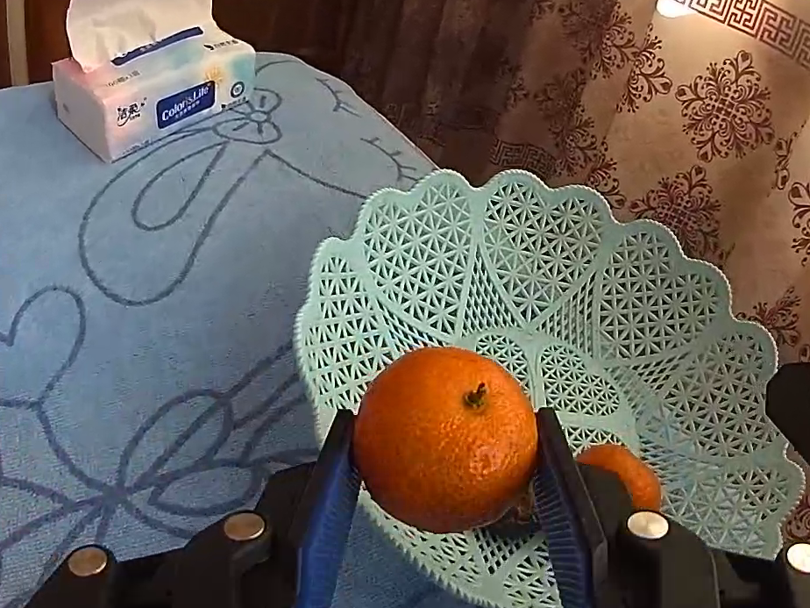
How wide should I open the fingers to get around the large orange seen at column 443, row 428? Roughly is fine.
I'd put it at 36 mm.

Tell me: the mint lattice basket or the large orange seen at column 443, row 428, which is nearer the camera?
The nearer one is the large orange.

Could you work out the distance between the large orange seen at column 443, row 428 and the mint lattice basket seen at column 614, row 329? Roughly is fine.
My estimate is 202 mm.

